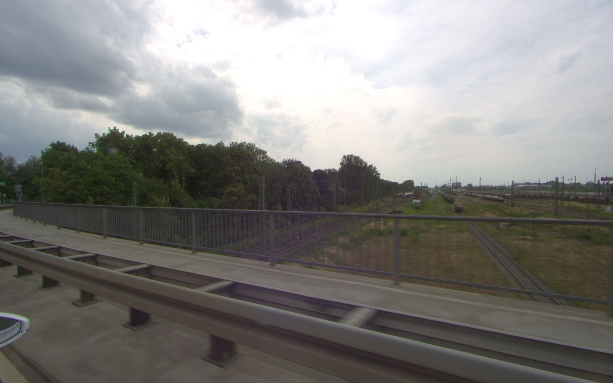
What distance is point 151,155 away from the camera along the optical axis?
74.2 metres

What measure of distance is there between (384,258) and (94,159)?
5323 centimetres

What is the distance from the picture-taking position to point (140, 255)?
274 inches

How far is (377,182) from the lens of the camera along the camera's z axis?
68.4 metres

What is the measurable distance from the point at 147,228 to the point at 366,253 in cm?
4287

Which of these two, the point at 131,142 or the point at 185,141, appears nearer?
the point at 131,142

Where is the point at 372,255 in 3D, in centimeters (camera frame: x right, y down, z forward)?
(970, 833, 4657)

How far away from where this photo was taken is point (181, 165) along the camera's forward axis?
2958 inches

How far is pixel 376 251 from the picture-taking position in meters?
49.8

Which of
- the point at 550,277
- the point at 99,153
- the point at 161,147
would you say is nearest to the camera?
the point at 550,277

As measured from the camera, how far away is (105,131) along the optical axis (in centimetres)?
7021

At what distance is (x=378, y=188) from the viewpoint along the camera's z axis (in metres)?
68.4

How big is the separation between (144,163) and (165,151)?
674 cm

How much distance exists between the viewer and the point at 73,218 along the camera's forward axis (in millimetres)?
11826

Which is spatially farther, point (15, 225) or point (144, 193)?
point (144, 193)

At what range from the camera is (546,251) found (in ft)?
160

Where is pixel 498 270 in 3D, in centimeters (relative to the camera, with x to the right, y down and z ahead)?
(2318, 845, 3783)

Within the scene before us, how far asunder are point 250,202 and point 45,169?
38.9m

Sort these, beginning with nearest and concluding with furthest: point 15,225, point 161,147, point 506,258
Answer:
point 15,225
point 506,258
point 161,147

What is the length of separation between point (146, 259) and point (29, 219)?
1505cm

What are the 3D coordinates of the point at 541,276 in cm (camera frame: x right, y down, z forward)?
(2664, 862, 3563)

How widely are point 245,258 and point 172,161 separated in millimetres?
37499
